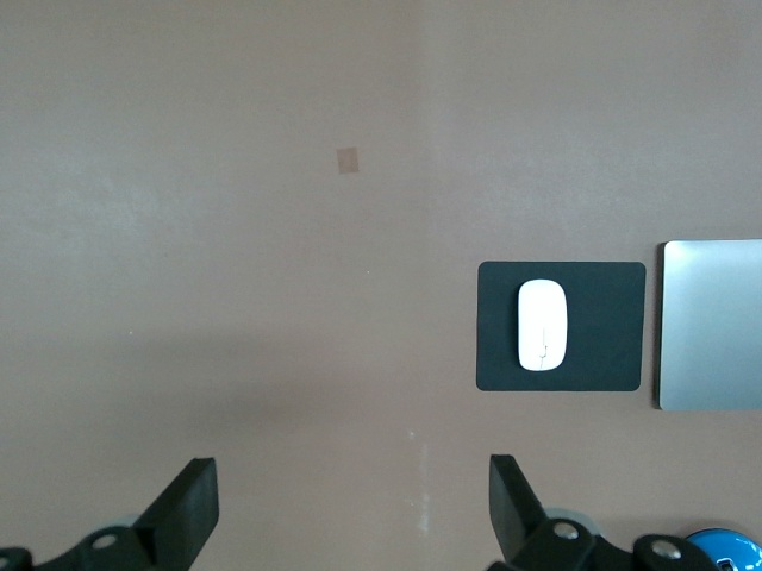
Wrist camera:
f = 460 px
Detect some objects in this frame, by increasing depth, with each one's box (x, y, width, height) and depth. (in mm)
1. white computer mouse: [518, 280, 50, 91], 562 mm
2. black mouse pad: [476, 262, 169, 129], 569 mm
3. silver laptop: [658, 239, 104, 171], 570 mm

